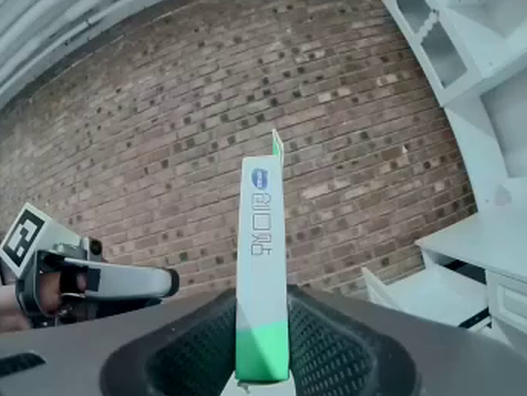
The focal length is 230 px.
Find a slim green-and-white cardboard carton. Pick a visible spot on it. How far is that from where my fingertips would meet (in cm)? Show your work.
Where the fingertips would meet: pixel (248, 283), depth: about 10.7 cm
Slim green-and-white cardboard carton: pixel (259, 243), depth: about 11.1 cm
Forward = object depth - fingertip depth = 11.1 - 10.7 = 0.4 cm
Right of the fingertips: about 0.6 cm
Down from the fingertips: about -1.9 cm
Distance = sqrt(forward^2 + right^2 + down^2) = sqrt(0.4^2 + 0.6^2 + (-1.9)^2) = 2.0 cm
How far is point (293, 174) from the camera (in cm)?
104.4
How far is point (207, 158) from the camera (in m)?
1.094
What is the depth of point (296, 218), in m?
1.022
